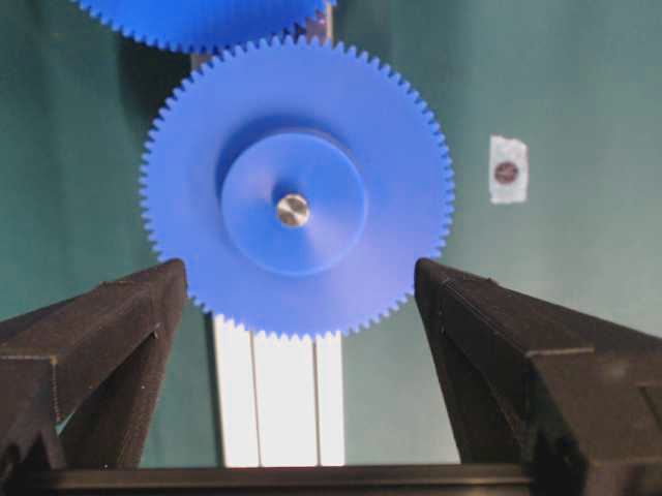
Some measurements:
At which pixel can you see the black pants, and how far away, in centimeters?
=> not visible
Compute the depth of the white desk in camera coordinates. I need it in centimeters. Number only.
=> not in frame
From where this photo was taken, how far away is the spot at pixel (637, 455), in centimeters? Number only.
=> 7.8
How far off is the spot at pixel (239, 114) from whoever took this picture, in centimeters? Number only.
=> 25.3
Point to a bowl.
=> not in frame
